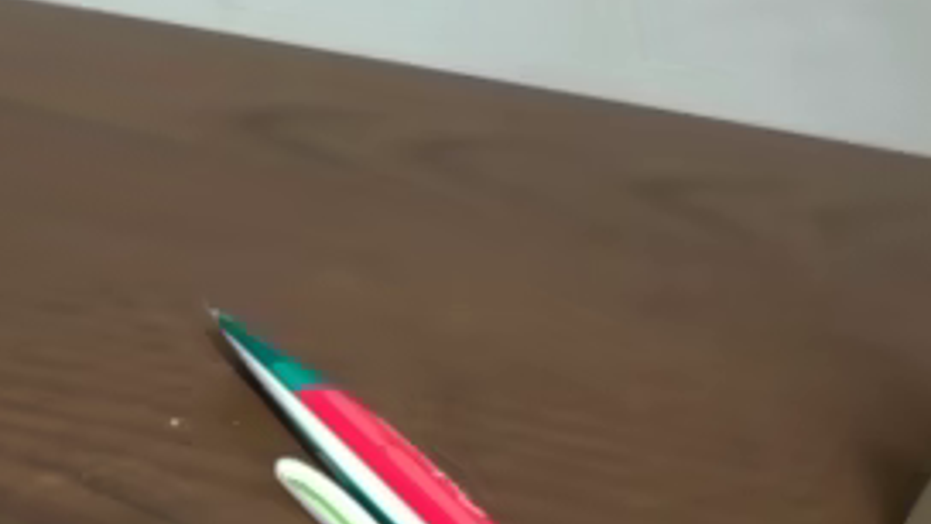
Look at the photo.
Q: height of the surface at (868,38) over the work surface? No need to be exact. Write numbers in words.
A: six centimetres
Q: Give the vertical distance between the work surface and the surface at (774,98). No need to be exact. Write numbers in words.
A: two centimetres
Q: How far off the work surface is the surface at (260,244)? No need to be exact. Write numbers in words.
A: zero centimetres
